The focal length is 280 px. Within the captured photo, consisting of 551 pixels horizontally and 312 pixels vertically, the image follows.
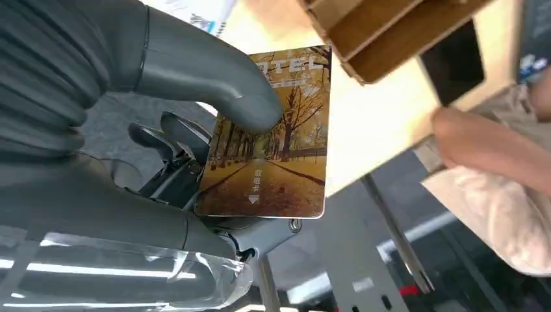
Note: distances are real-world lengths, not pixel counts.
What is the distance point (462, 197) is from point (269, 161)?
1.754 ft

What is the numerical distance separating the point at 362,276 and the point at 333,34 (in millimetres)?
872

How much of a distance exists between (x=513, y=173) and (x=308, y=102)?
20.87 inches

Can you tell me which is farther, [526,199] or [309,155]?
[526,199]

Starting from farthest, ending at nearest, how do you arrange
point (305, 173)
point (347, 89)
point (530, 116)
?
point (530, 116) → point (347, 89) → point (305, 173)

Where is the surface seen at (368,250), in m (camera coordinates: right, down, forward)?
(0.330, 0.329, 0.997)

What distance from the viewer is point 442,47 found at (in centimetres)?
40.6

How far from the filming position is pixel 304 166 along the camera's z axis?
0.358 feet

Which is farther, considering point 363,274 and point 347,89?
point 363,274

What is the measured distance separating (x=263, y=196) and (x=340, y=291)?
96.3 cm

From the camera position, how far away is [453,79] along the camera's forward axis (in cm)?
46.4

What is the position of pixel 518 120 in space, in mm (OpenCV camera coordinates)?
(604, -93, 692)

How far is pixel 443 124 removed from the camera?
485 mm

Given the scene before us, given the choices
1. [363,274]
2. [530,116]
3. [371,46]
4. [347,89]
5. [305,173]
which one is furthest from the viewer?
[363,274]

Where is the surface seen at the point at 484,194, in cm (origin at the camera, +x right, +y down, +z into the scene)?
(36.2, 6.2, 48.4)

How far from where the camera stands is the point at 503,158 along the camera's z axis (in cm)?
46.7

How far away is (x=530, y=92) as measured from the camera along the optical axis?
0.684 m

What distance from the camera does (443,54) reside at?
41.6cm

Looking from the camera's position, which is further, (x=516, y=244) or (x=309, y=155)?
(x=516, y=244)

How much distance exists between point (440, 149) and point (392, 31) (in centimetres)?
31.6

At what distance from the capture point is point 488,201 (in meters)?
0.481

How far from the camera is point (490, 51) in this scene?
1.451 feet

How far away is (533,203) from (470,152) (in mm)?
157
